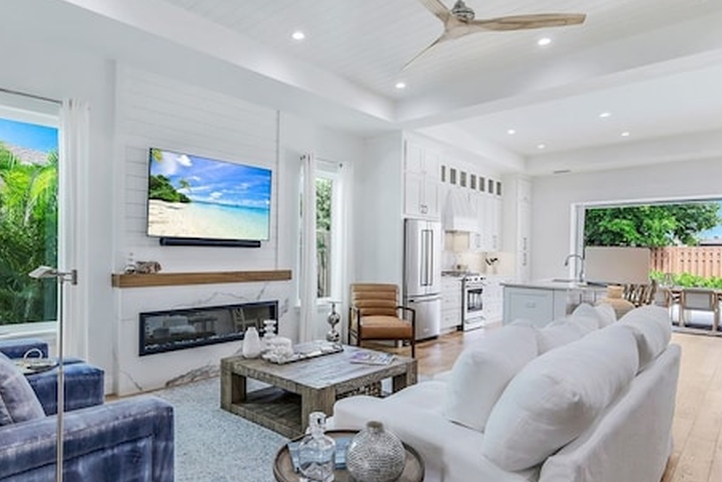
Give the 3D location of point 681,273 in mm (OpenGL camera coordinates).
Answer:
(5631, -601, -8817)

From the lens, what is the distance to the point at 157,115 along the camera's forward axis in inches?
165

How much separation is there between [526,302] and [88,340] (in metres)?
4.51

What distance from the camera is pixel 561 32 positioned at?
4.13 metres

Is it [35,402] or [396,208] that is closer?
[35,402]

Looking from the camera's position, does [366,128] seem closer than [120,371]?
No

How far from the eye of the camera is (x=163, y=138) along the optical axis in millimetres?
4233

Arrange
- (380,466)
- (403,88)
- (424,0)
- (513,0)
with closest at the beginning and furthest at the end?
(380,466) < (424,0) < (513,0) < (403,88)

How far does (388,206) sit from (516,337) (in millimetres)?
4550

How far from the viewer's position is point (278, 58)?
4.37m

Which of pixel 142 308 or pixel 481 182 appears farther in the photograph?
pixel 481 182

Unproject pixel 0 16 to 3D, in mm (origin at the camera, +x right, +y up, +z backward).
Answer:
(-2503, 1555, -3145)

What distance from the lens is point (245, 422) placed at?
10.5ft

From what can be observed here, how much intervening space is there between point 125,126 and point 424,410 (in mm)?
3534

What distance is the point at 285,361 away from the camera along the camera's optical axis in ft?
11.0

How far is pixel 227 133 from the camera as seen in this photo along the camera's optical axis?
479 centimetres

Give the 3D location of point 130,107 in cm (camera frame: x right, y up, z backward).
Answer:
(-201, 115, -399)

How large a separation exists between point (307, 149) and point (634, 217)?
21.9ft

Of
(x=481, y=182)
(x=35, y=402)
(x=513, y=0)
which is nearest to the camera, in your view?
(x=35, y=402)

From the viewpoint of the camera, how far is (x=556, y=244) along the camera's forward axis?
9.38 m

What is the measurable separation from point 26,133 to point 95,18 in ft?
3.66

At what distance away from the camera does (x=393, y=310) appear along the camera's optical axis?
5.70 metres

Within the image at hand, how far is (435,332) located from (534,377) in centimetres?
529
